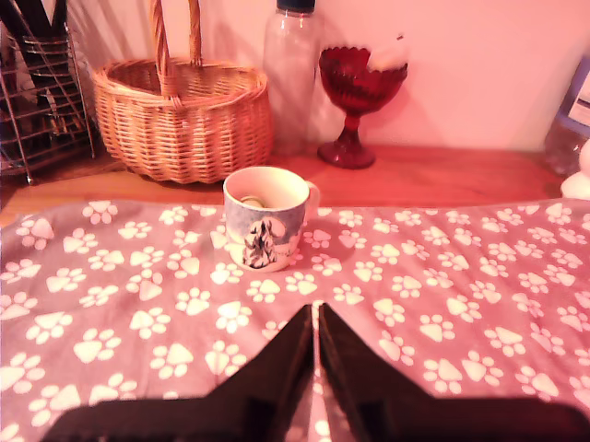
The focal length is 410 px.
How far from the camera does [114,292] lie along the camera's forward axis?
1.237ft

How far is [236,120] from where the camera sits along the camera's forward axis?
0.491 m

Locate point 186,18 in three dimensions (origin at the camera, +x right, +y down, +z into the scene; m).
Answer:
(-0.155, -0.287, 0.582)

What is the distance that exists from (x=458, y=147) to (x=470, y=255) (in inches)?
12.83

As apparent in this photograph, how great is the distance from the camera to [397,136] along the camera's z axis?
71.7 cm

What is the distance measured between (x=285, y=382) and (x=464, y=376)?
1.017 ft

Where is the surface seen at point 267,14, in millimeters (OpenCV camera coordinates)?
(-43, -299, 594)

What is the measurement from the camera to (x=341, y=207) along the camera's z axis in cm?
53.3

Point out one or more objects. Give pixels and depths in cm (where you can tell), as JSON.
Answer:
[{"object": "cup", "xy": [264, 215], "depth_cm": 37.4}, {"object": "basket", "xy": [180, 120], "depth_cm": 46.8}, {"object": "paw-print cloth", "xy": [442, 277], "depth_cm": 43.9}, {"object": "capsule", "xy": [251, 199]}]

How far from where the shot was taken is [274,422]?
6.4 centimetres

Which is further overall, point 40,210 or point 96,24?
point 96,24

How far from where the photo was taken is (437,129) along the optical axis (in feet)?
2.354

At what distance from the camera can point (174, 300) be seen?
1.237 feet

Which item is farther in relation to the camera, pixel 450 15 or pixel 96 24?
pixel 450 15

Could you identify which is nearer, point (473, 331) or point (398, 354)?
point (398, 354)

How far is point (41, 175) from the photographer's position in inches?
20.41

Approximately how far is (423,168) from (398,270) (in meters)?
0.272

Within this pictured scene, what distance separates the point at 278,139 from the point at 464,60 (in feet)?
1.032
